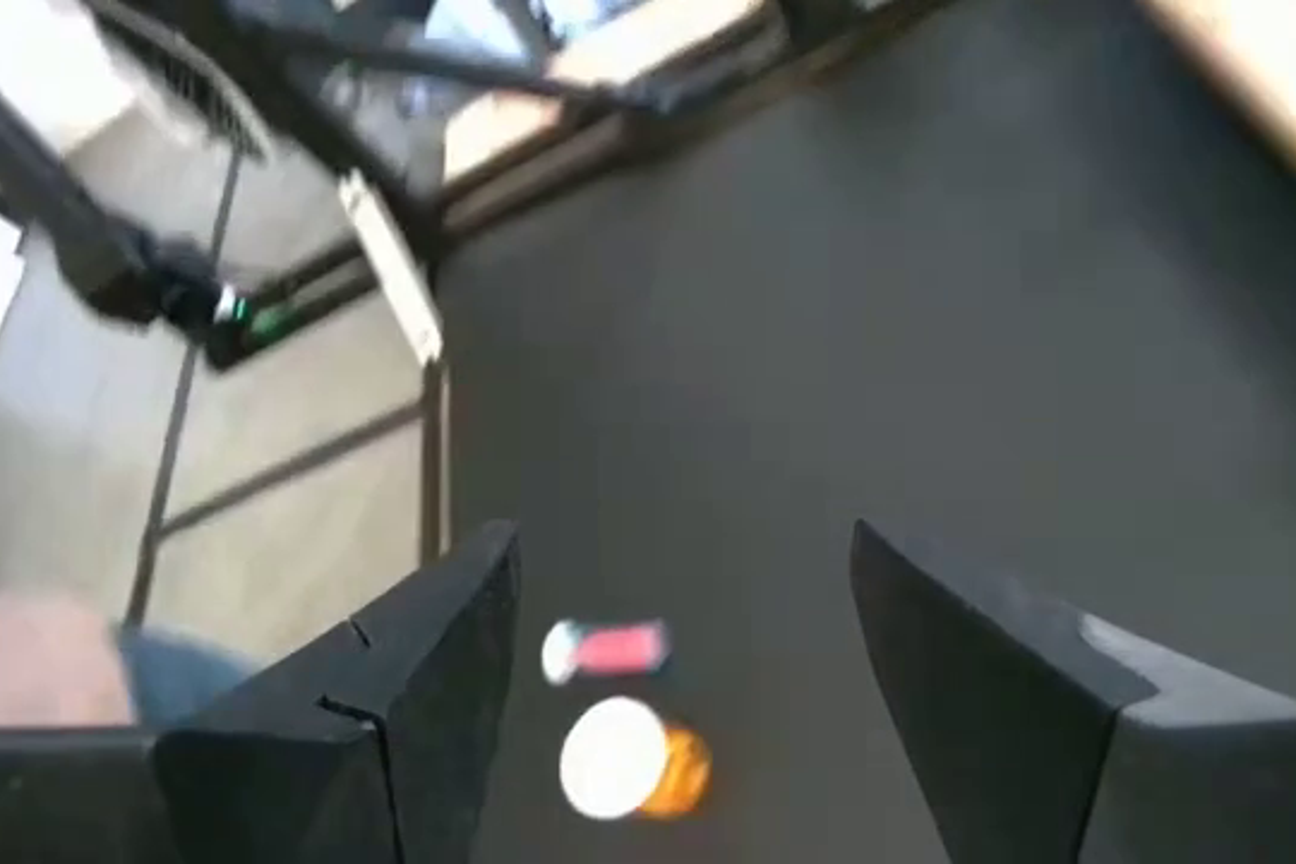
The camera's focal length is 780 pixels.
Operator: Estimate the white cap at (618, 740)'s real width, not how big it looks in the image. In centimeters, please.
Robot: Around 5.5 cm across.
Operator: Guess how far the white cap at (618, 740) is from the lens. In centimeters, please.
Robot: Approximately 34.6 cm.
